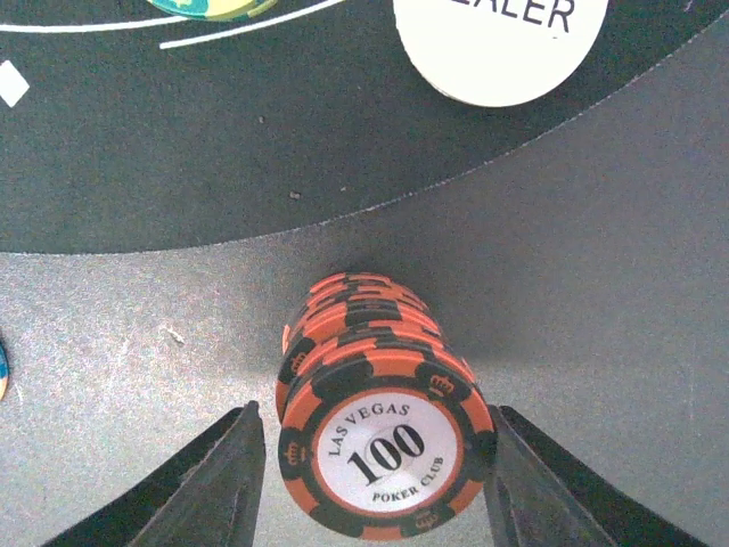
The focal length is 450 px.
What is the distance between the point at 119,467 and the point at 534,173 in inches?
5.59

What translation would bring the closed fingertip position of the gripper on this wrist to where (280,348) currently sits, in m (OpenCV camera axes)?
(-0.024, -0.013, 0.026)

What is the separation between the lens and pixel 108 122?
102 mm

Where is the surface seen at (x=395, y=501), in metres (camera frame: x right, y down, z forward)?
(0.007, 0.043, 0.084)

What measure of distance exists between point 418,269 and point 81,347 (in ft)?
0.304

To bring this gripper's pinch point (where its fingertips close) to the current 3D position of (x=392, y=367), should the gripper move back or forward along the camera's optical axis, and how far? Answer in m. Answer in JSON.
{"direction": "back", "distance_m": 0.019}

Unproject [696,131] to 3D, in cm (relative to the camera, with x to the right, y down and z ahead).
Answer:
(8.6, -3.6, 11.2)

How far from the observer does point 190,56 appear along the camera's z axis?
10.0cm

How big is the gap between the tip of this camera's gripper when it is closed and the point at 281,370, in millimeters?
24

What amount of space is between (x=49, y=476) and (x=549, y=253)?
0.510 feet

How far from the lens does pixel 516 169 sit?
0.112m

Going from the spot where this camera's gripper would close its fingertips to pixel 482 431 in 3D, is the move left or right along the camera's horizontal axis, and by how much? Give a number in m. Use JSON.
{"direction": "right", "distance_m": 0.020}

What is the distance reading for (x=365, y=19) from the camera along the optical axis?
9.9cm

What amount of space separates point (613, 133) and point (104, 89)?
0.123 metres

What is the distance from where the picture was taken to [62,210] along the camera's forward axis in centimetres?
10.7

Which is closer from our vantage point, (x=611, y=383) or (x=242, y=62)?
(x=242, y=62)

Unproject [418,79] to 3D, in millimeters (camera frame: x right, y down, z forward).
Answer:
(14, -46, 103)

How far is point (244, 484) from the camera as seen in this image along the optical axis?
0.083m

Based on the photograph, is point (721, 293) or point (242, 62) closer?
point (242, 62)

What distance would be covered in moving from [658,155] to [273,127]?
9.7 cm

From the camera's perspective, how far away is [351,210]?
0.111 m

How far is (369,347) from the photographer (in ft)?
0.261

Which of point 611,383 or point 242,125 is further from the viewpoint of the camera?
point 611,383

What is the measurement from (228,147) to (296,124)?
1.7 cm

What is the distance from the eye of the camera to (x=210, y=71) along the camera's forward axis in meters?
0.101
